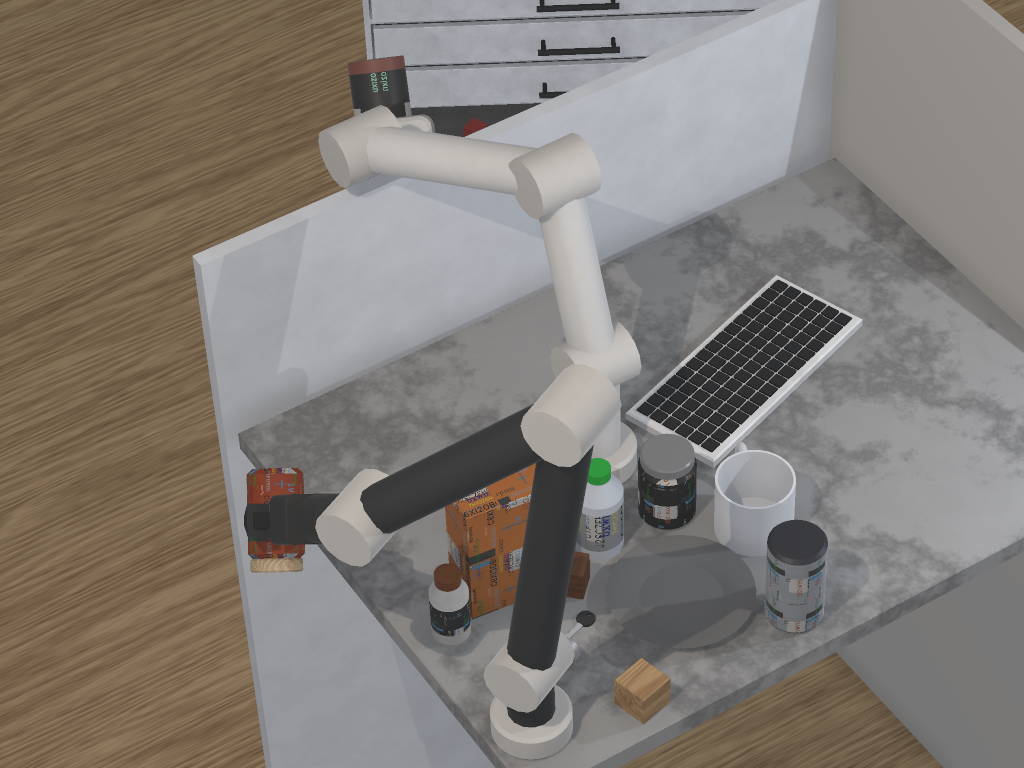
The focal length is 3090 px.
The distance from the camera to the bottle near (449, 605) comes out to 3.4 meters.
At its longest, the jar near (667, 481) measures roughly 0.1 meters.
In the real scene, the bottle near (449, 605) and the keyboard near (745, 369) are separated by 0.5 meters, point to point.
